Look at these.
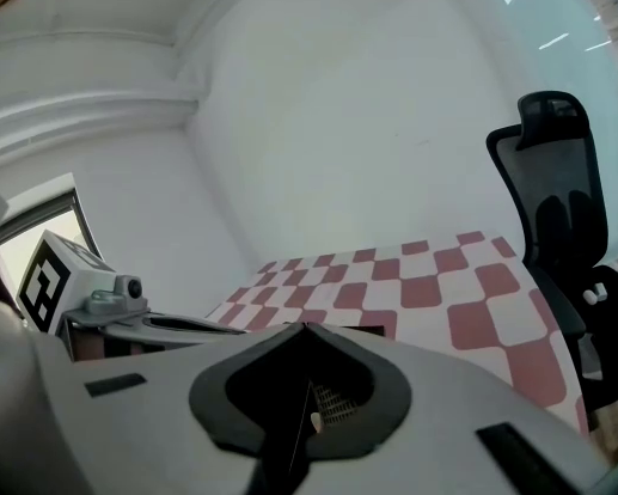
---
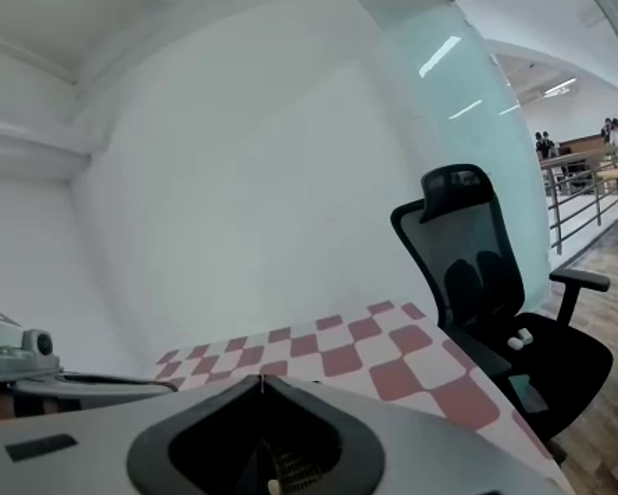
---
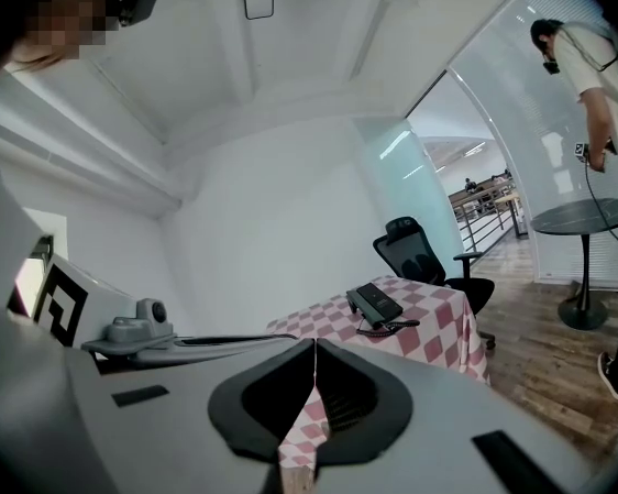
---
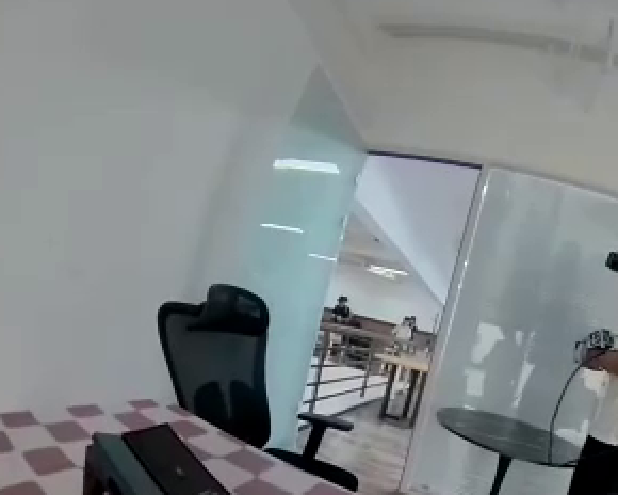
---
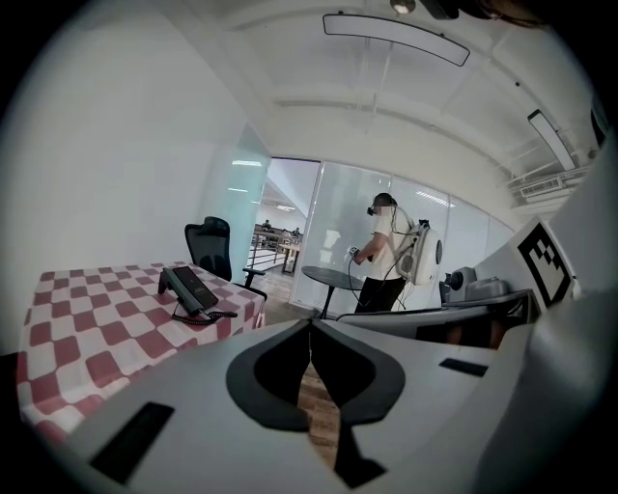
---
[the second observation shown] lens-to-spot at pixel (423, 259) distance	78 cm
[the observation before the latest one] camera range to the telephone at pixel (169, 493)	30 cm
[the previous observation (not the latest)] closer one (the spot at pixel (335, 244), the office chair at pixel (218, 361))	the office chair at pixel (218, 361)
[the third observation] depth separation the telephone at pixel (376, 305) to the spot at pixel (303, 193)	106 cm
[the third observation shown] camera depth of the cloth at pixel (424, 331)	40 cm
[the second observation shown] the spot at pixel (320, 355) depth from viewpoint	41 cm
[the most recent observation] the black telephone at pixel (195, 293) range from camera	39 cm
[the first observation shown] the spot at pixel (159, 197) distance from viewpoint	110 cm
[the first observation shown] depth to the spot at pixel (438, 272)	32 cm
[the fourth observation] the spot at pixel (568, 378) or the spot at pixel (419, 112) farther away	the spot at pixel (419, 112)
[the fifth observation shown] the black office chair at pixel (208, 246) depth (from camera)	116 cm
